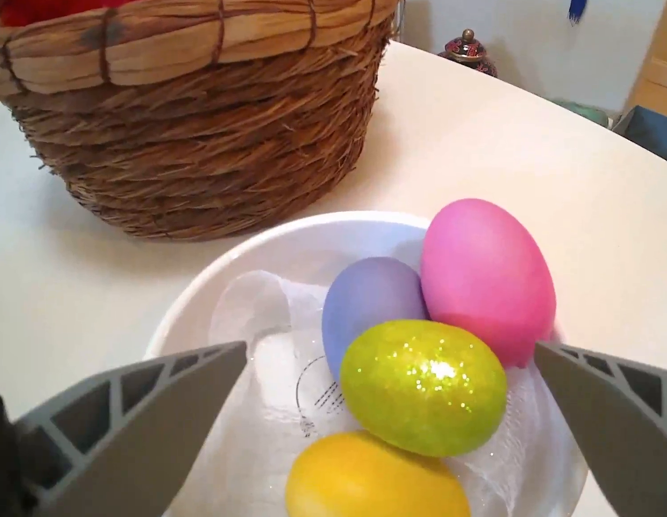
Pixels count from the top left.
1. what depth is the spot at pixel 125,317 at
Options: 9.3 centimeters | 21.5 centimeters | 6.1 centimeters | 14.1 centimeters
21.5 centimeters
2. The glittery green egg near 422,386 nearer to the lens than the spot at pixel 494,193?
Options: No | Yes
Yes
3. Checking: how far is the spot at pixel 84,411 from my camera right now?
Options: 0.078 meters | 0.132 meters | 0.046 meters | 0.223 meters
0.078 meters
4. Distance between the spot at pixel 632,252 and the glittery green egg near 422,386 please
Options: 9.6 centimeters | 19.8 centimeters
19.8 centimeters
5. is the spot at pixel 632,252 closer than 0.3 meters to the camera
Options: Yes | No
Yes
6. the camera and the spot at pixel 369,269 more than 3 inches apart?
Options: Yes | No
Yes
